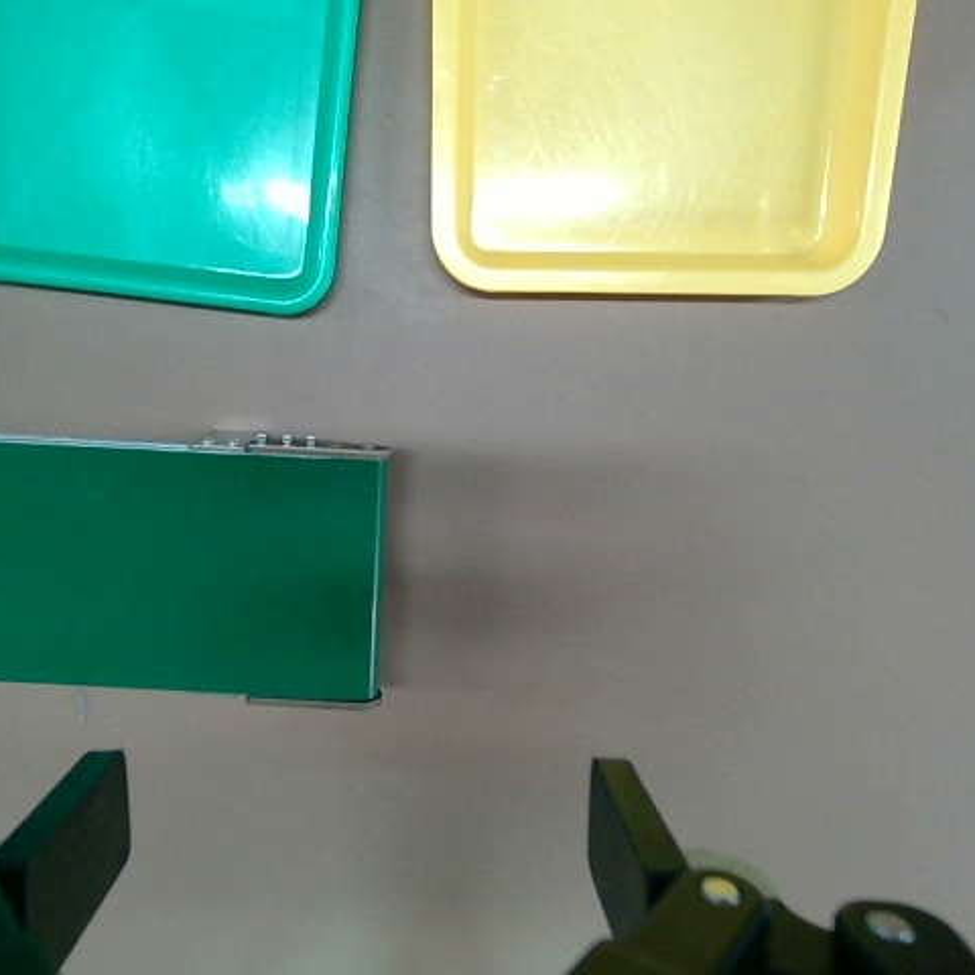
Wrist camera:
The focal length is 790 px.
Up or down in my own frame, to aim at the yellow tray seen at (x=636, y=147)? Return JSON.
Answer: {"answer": "up"}
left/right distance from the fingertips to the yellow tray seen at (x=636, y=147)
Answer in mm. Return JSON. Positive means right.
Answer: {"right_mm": 146}
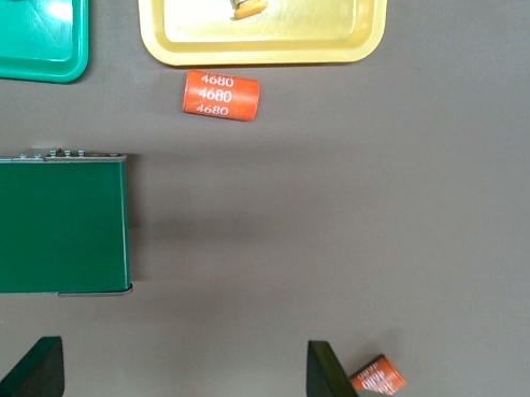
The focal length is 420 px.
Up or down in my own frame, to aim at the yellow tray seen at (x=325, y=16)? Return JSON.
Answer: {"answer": "up"}
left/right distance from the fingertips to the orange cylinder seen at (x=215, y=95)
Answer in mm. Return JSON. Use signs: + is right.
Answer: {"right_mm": 13}
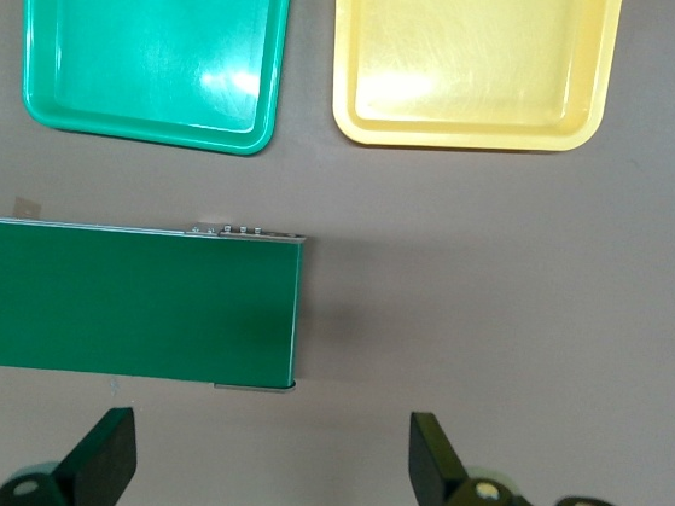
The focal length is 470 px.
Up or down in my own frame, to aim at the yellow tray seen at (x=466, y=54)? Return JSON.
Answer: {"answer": "up"}
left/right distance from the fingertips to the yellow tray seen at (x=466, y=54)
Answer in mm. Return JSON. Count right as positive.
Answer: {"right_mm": 174}
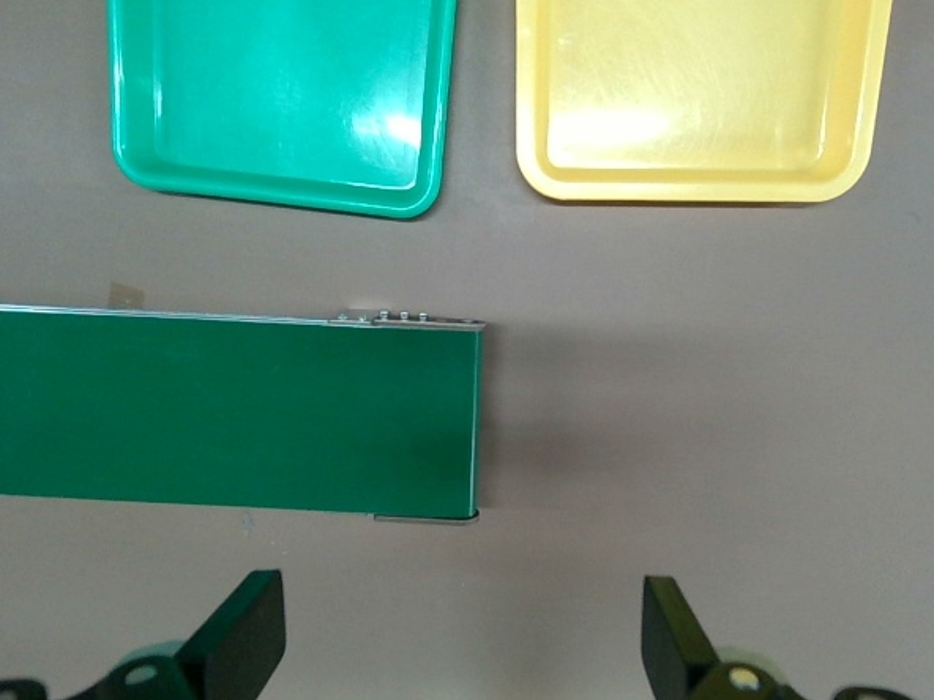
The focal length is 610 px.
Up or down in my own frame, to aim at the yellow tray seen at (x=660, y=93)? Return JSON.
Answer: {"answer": "up"}
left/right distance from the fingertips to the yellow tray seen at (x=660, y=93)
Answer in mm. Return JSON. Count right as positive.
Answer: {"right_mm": 131}
